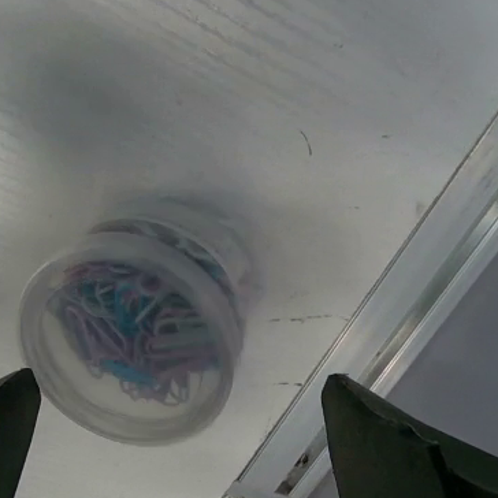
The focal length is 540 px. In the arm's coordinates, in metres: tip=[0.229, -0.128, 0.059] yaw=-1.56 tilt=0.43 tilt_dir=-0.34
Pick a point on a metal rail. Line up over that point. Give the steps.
Metal rail: at (413, 316)
Going straight down, the gripper lands at: (167, 330)
Error right in the image ~ 0.109 m
Error up in the image ~ -0.019 m, ignoring height (the point only appears above the landing spot because of the viewpoint)
Image right, in the arm's axes = (cos(yaw), sin(yaw)) = (cos(-1.56), sin(-1.56)) = (0.011, -1.000)
Image up, in the arm's axes = (-sin(yaw), cos(yaw)) = (1.000, 0.011)
Move = error right * image right + error up * image up = 0.109 * (0.011, -1.000) + (-0.019) * (1.000, 0.011) = (-0.018, -0.109) m
New position = tip + move = (0.229, -0.128) + (-0.018, -0.109) = (0.211, -0.237) m
Length of the move = sqrt((-0.018)**2 + (-0.109)**2) = 0.110 m
Lined up to begin with (within 0.02 m)? 0.110 >= 0.02, so no
